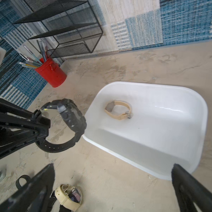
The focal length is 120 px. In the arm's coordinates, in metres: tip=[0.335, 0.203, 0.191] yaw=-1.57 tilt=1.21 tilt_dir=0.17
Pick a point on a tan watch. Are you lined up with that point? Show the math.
Tan watch: at (118, 109)
Where the gripper would land if lowered vertically: (152, 197)
Offset right in the image ≈ -0.058 m
Offset up in the image ≈ 0.198 m
Image right, in the arm's axes = (cos(yaw), sin(yaw)) = (cos(-1.57), sin(-1.57)) = (0.001, -1.000)
Image up, in the arm's axes = (-sin(yaw), cos(yaw)) = (1.000, 0.001)
Move = offset right × image right + offset up × image up = -0.058 × (0.001, -1.000) + 0.198 × (1.000, 0.001) = (0.198, 0.058) m
Goal = tip + move = (0.335, 0.203) + (0.198, 0.058) = (0.533, 0.261) m
Distance to move = √(0.198² + 0.058²) = 0.206 m
Lined up (within 0.02 m)? 0.206 ≥ 0.02, so no
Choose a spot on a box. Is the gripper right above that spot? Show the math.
Box: at (157, 132)
Where the gripper would land if lowered vertically: (152, 197)
Offset right in the image ≈ 0.034 m
Offset up in the image ≈ 0.114 m
Image right, in the arm's axes = (cos(yaw), sin(yaw)) = (cos(-1.57), sin(-1.57)) = (0.001, -1.000)
Image up, in the arm's axes = (-sin(yaw), cos(yaw)) = (1.000, 0.001)
Move = offset right × image right + offset up × image up = 0.034 × (0.001, -1.000) + 0.114 × (1.000, 0.001) = (0.114, -0.034) m
Goal = tip + move = (0.335, 0.203) + (0.114, -0.034) = (0.449, 0.169) m
Distance to move = √(0.114² + (-0.034)²) = 0.119 m
Lined up (within 0.02 m)? 0.119 ≥ 0.02, so no
